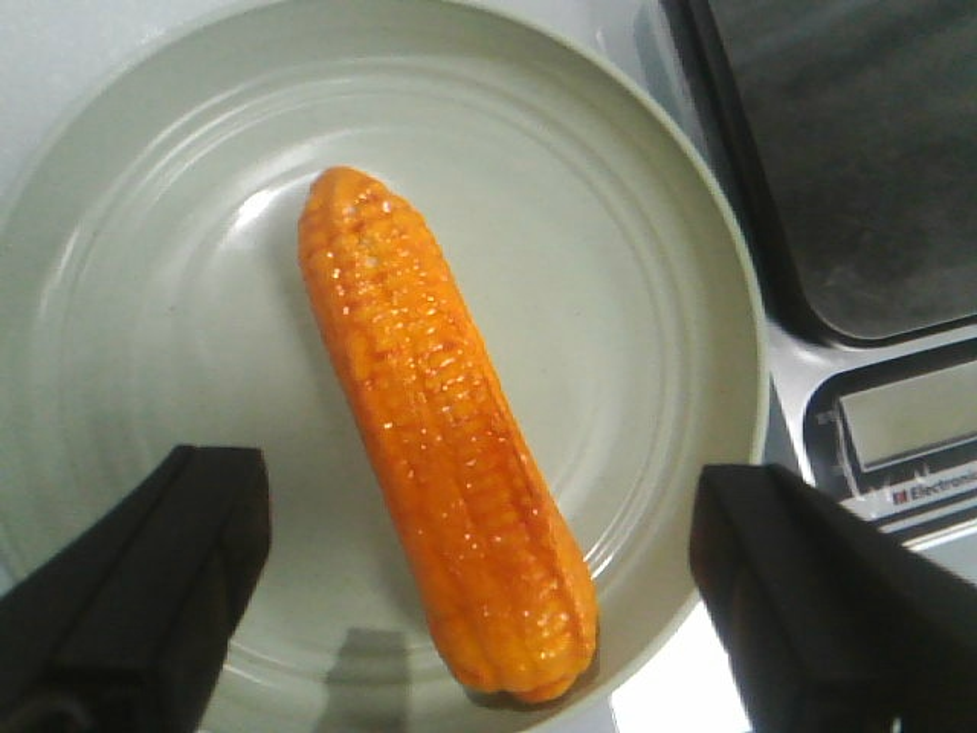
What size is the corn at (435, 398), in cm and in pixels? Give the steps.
Physical span ≈ 13.4 cm
Edge pixels: (352, 169), (545, 700)
Apparent span = √((545 − 352)² + (700 − 169)²) = 565 px
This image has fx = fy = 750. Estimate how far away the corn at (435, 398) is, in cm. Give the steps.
Distance = focal length × physical span / apparent span = 750 × 13.4 / 565 = 17.8 cm
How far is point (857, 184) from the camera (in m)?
0.21
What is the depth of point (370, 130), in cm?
22.5
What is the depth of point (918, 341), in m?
0.22
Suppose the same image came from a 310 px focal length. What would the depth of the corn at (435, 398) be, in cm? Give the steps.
Distance = focal length × physical span / apparent span = 310 × 13.4 / 565 = 7.4 cm
